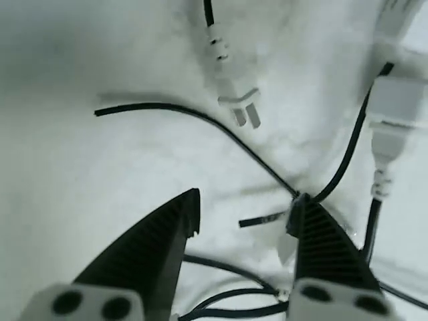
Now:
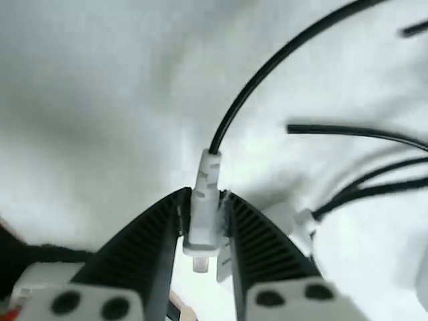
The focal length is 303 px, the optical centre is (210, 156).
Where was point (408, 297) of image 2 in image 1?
out of view
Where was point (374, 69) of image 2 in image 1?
[230, 227]
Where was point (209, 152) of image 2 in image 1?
hidden
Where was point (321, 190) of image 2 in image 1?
[187, 303]
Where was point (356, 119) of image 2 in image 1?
[216, 256]
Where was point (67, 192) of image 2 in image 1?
out of view
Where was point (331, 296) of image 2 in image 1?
on the gripper
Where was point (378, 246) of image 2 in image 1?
out of view
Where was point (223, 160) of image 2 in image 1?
hidden
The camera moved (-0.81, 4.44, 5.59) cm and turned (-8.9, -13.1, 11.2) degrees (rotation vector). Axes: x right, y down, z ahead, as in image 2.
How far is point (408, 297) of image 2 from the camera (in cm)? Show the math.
Same point in image 1: out of view, so can't triangulate
Estimated depth ~ 18.9 cm
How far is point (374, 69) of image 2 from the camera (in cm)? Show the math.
Same point in image 1: (230, 227)
Lens distortion: small
With the camera's turn undone = (230, 227) rotated by (8.9, 13.1, -11.2) degrees = (310, 169)
Disparity in y = 169 - 69 = 100 px
Pixels from centre = 169 - 156 = 13 px
Depth = (focal length * move down - pixels from centre * move ahead) / disparity = (303 * 4.44 - 13 * 5.59) / 100 = (1345.32 - 72.67) / 100 = 1272.65 / 100 = 12.7 cm
